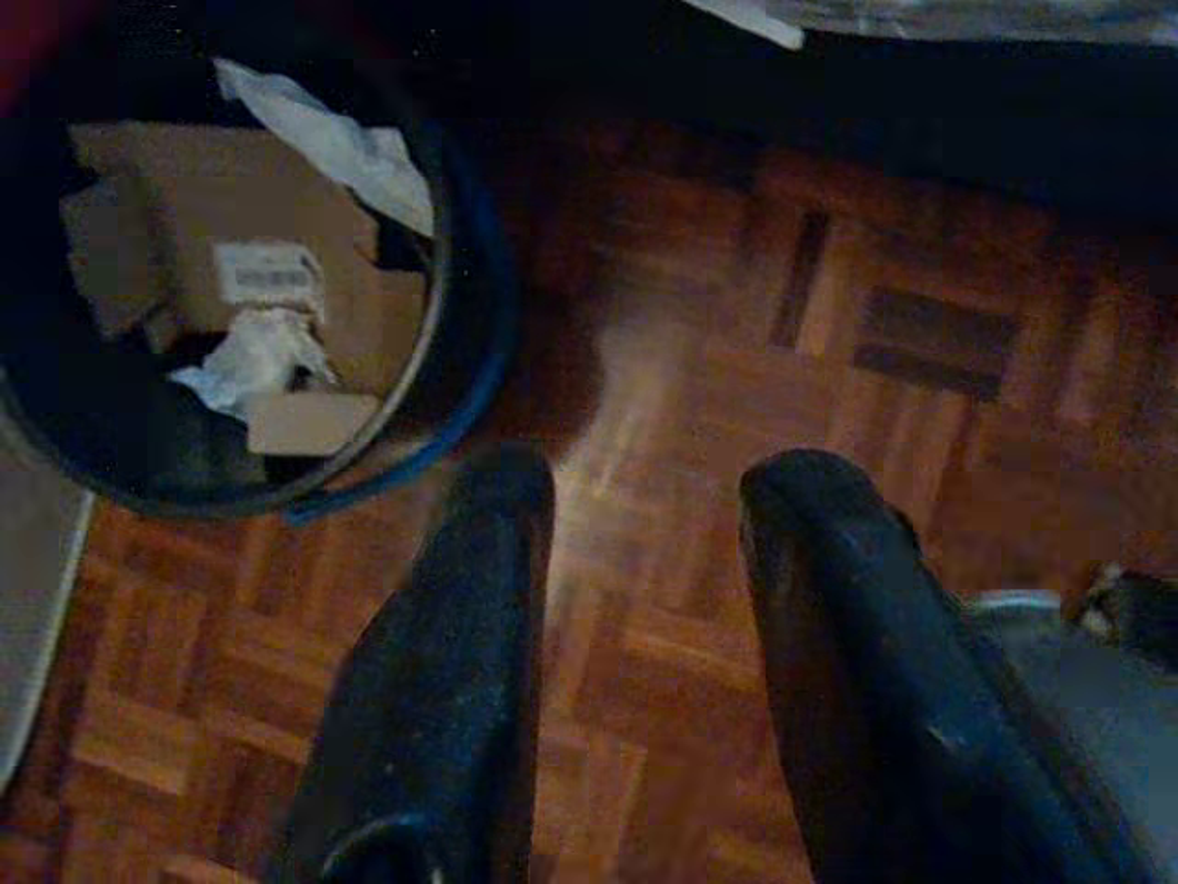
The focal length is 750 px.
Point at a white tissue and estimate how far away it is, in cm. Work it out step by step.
Location: (267, 345)
Opposite edges: (190, 388), (312, 336)
Span in pixels = sqrt((312 - 190)^2 + (388 - 336)^2) = 133 px
Actual span ≈ 8.9 cm
Distance = focal length * actual span / span in pixels = 750 * 8.9 / 133 = 50.2 cm
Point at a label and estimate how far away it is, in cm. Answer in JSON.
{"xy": [264, 275], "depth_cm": 50.9}
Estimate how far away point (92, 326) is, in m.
0.454
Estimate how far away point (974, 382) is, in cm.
60.2
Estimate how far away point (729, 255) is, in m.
0.623
